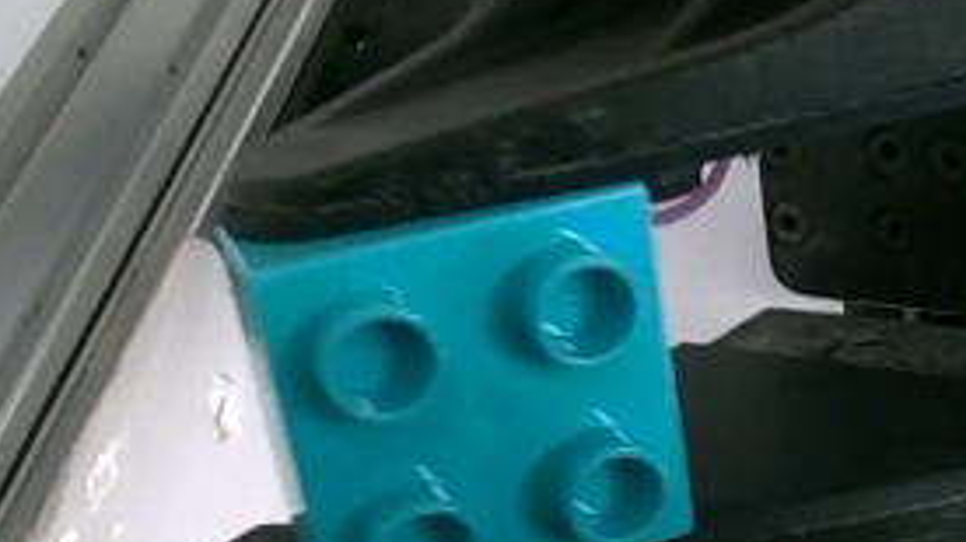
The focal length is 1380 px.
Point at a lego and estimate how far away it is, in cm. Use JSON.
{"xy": [470, 365], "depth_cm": 10.7}
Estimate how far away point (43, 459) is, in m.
0.367
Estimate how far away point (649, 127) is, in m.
0.109
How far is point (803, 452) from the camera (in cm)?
13.5
